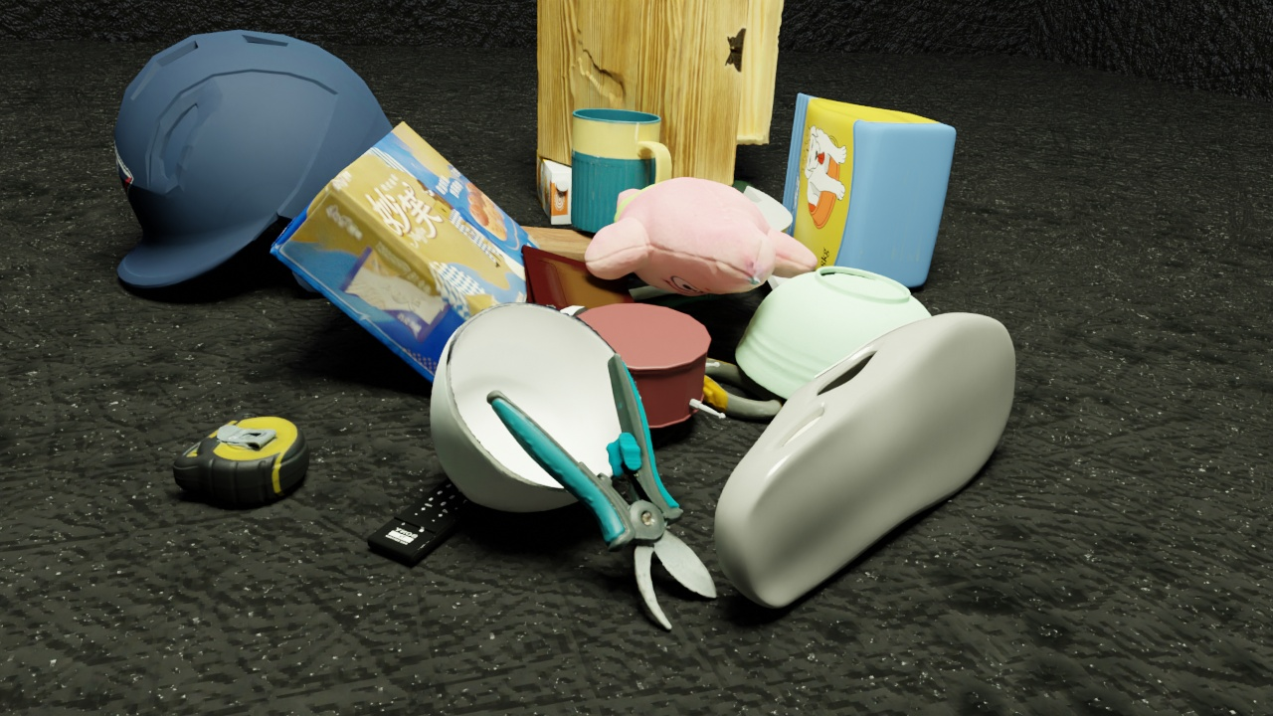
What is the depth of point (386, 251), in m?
0.647
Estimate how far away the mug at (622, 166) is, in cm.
85.5
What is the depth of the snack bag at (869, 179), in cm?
90.6
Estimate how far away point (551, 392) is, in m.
0.468
